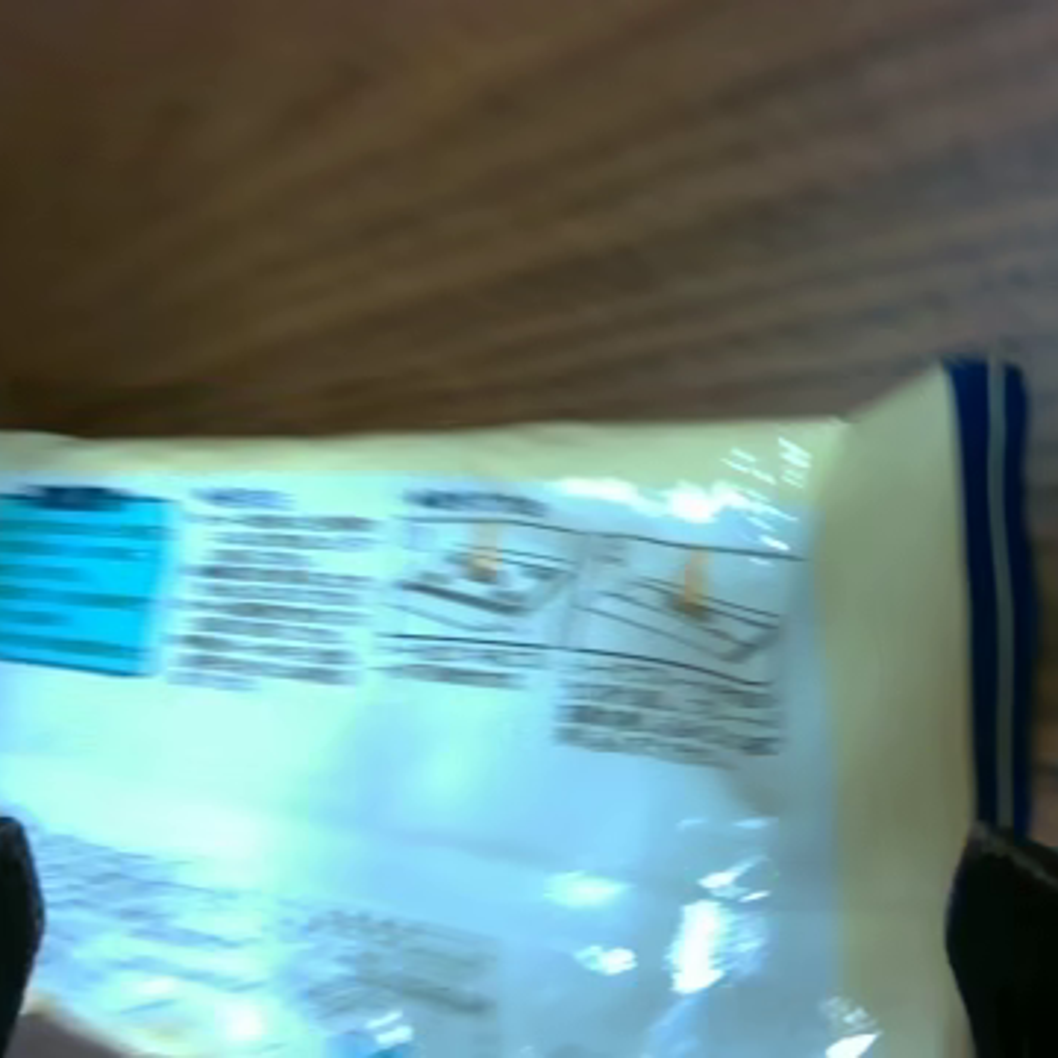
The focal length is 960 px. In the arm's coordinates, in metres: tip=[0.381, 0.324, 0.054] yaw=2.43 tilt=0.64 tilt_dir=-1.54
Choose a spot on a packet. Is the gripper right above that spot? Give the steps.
Packet: at (486, 730)
Going straight down, the gripper lands at: (649, 769)
Error right in the image ~ -0.025 m
Error up in the image ~ 0.005 m
Image right, in the arm's axes = (cos(yaw), sin(yaw)) = (cos(2.43), sin(2.43)) = (-0.757, 0.653)
Image up, in the arm's axes = (-sin(yaw), cos(yaw)) = (-0.653, -0.757)
Move = error right * image right + error up * image up = -0.025 * (-0.757, 0.653) + 0.005 * (-0.653, -0.757) = (0.016, -0.020) m
New position = tip + move = (0.381, 0.324) + (0.016, -0.020) = (0.397, 0.304) m
Distance to move = sqrt(0.016**2 + (-0.020)**2) = 0.026 m
Lined up (within 0.02 m)? 0.026 >= 0.02, so no
